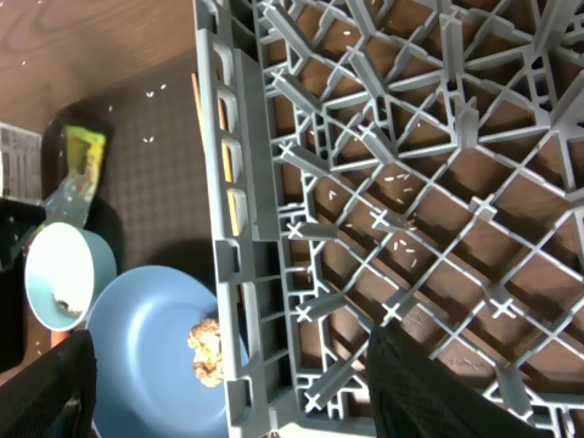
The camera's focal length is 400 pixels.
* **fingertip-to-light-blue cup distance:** 0.42 m
